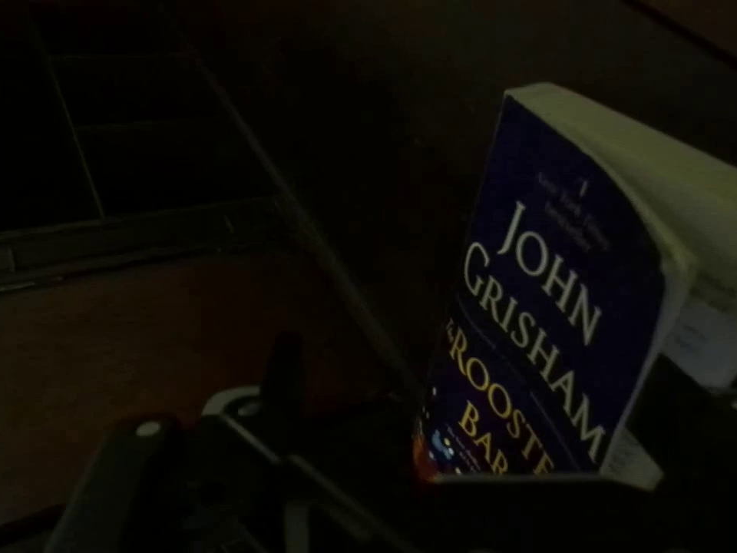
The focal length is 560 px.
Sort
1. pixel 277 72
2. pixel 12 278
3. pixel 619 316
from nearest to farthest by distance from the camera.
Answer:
pixel 619 316 < pixel 12 278 < pixel 277 72

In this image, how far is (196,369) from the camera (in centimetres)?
32.9

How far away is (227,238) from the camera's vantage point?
16.48 inches

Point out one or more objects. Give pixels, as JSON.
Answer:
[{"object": "John Grisham pbk", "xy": [541, 308]}]

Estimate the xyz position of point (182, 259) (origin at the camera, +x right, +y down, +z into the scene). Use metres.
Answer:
(-0.132, -0.012, 0.394)

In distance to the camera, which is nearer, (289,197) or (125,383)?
(125,383)

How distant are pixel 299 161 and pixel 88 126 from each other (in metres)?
0.20

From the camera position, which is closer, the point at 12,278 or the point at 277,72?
the point at 12,278

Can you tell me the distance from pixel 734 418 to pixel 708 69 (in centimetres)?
10.7

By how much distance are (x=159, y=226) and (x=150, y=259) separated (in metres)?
0.03

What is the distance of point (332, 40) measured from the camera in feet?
1.13

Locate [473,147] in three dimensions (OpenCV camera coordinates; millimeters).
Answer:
(48, -59, 259)

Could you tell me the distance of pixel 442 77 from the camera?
0.873ft

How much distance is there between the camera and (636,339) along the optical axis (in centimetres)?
14.7

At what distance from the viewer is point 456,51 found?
0.833 feet

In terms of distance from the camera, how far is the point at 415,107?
0.29m

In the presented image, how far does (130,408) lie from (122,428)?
8.51 inches

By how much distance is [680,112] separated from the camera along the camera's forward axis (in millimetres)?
176
